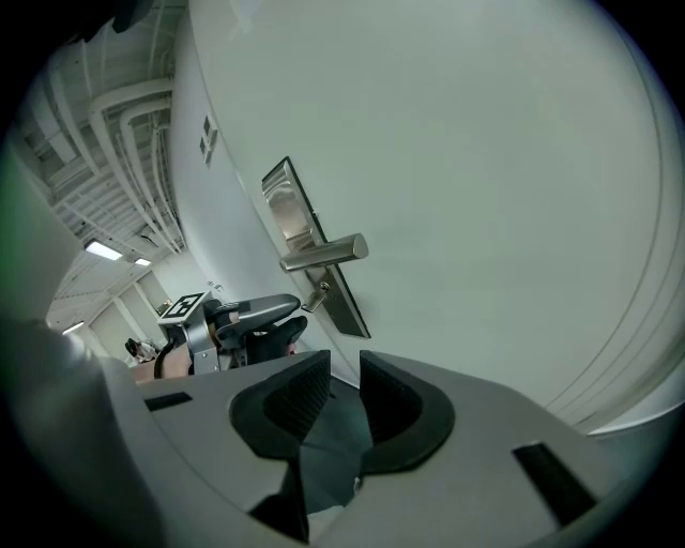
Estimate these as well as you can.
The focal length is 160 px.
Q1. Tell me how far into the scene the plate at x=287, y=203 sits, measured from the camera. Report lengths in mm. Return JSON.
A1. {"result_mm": 212}

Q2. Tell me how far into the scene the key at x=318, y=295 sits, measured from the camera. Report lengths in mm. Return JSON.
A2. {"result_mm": 262}

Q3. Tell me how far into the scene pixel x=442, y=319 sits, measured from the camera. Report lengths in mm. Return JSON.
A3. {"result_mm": 199}

